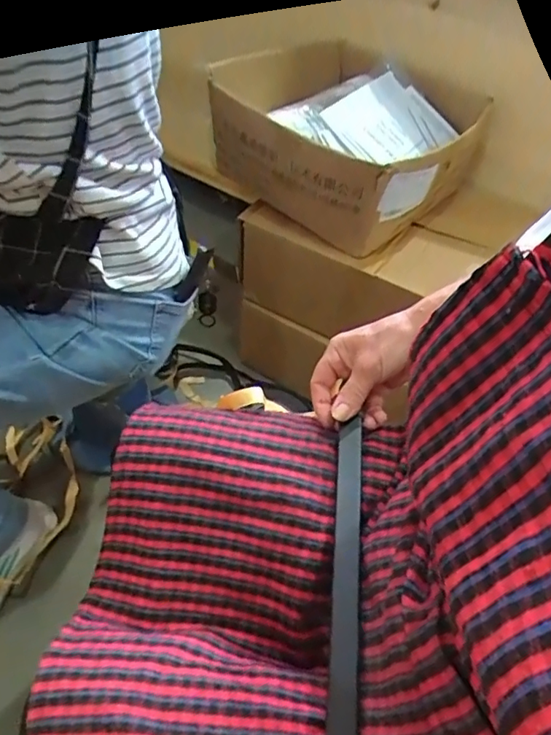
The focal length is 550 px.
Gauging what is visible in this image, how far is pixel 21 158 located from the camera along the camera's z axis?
1.446ft

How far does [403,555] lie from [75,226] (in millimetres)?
402

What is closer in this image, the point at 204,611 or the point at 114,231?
the point at 204,611

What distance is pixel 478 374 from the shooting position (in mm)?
252

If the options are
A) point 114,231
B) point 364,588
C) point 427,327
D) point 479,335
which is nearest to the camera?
point 479,335

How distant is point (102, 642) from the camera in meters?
0.382

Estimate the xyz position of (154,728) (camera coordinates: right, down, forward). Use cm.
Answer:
(-7.3, 21.7, 33.0)

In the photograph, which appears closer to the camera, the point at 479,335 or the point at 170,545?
the point at 479,335

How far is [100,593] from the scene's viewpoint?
0.433 m

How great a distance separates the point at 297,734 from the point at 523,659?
21.3 cm

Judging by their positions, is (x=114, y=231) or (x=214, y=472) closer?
(x=214, y=472)

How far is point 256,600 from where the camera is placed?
0.421m

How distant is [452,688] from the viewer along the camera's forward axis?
272 mm

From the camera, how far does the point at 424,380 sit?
28.0cm

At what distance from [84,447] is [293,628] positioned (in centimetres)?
62.8

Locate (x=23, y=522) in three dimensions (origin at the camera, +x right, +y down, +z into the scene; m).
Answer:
(-0.363, 0.223, 0.789)

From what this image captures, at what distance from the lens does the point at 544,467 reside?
7.67 inches

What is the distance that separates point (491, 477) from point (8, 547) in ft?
2.424

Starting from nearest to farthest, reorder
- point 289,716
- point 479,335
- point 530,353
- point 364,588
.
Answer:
point 530,353
point 479,335
point 289,716
point 364,588

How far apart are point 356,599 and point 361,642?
0.089 ft

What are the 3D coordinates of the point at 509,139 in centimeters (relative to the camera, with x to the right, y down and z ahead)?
(39.8, -38.8, 93.3)

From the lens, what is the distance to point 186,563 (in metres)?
0.431

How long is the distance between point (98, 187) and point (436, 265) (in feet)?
1.791
